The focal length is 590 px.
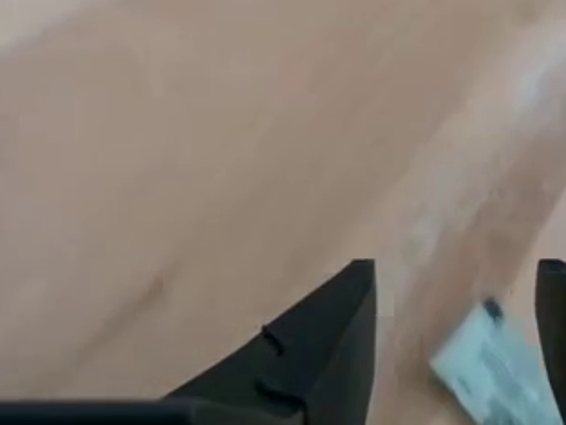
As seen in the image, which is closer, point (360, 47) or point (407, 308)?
point (407, 308)

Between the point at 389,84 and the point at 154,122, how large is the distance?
7.4 centimetres

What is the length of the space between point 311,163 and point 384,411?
68 mm

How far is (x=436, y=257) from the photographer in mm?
164

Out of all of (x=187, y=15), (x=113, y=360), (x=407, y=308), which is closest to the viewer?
(x=113, y=360)

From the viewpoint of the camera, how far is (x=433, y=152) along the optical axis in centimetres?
17.9

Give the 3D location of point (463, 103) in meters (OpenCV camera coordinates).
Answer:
(0.061, -0.037, 0.191)

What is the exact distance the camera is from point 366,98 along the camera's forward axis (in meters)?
0.18

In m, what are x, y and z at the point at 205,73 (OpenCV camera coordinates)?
(-0.021, -0.039, 0.169)

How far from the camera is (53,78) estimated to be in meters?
0.16

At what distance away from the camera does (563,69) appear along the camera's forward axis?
0.21 m

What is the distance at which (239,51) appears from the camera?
0.17 m

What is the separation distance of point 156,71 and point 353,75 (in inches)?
2.30

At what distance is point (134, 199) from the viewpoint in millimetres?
149

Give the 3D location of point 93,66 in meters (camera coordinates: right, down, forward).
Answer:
(-0.048, -0.038, 0.161)

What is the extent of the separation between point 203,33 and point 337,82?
0.04 metres

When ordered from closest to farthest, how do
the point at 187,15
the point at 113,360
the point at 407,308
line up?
the point at 113,360 → the point at 407,308 → the point at 187,15

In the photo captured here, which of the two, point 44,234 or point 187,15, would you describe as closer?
point 44,234

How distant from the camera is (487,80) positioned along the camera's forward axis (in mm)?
198

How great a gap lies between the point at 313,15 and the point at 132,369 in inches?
4.68

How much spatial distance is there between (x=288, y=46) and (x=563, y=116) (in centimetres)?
10.5

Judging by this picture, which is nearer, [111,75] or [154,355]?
[154,355]

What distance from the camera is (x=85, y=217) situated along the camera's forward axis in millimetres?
144
